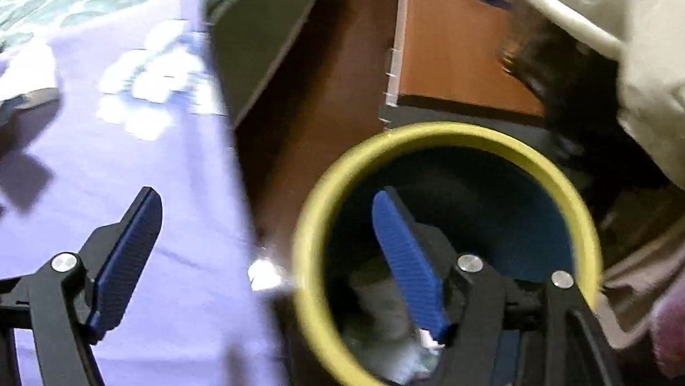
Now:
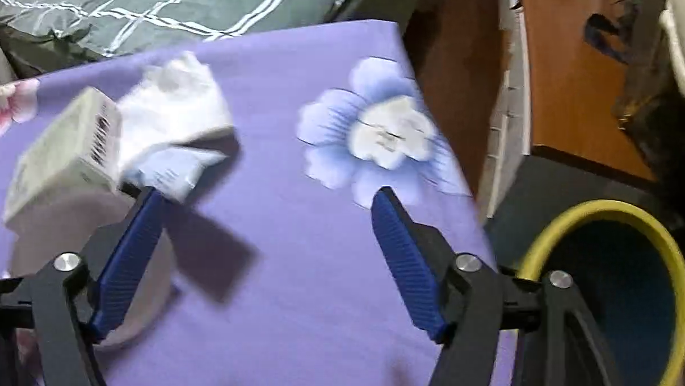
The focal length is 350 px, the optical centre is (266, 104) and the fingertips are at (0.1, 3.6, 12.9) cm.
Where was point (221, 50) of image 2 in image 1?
[66, 35]
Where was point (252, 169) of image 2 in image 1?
[66, 119]
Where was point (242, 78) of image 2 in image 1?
[74, 54]
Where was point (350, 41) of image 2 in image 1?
[155, 11]
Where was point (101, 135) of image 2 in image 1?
out of view
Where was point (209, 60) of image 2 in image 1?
[52, 44]
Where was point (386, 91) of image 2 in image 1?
[171, 44]
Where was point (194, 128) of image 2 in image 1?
[27, 92]
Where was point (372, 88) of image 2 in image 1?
[161, 44]
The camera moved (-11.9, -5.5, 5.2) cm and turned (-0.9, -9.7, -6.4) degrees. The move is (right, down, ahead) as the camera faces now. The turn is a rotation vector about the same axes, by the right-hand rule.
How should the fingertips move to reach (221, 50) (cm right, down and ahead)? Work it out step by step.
Match in image 1: (66, 35)
Lens distortion: too large to triangulate
Depth by eye ≈ 33.2 cm
Right of the camera = (x - centre x) * depth / focal length = (221 - 266) * 33.2 / 350 = -4.3 cm
Down from the camera = (y - centre y) * depth / focal length = (50 - 104) * 33.2 / 350 = -5.1 cm
Offset = (right, down, depth) - fingertips = (-4.3, -5.1, 33.2) - (0.1, 3.6, 12.9) = (-4.4, -8.7, 20.3) cm
Between the fingers? no
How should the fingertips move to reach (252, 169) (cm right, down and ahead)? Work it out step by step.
Match in image 1: (66, 119)
Lens distortion: too large to triangulate
Depth by eye ≈ 24.4 cm
Right of the camera = (x - centre x) * depth / focal length = (252 - 266) * 24.4 / 350 = -1.0 cm
Down from the camera = (y - centre y) * depth / focal length = (169 - 104) * 24.4 / 350 = 4.5 cm
Offset = (right, down, depth) - fingertips = (-1.0, 4.5, 24.4) - (0.1, 3.6, 12.9) = (-1.1, 0.9, 11.5) cm
Between the fingers? no
